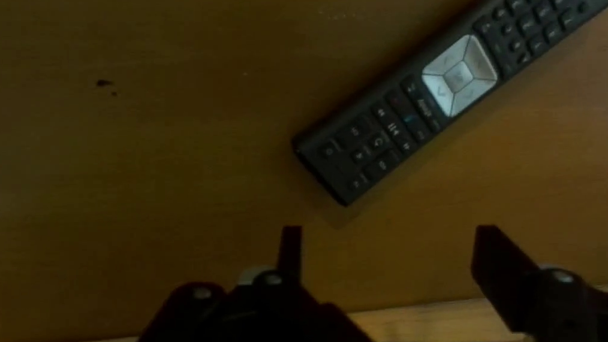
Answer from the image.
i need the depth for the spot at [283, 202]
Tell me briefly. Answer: I'd estimate 28.0 cm.
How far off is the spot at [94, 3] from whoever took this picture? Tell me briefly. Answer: Maybe 22.5 cm.
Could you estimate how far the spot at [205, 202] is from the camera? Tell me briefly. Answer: I'd estimate 27.3 cm.
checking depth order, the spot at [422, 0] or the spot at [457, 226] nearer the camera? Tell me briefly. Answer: That's the spot at [422, 0].
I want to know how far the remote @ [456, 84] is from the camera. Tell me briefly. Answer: The depth is 23.8 cm.
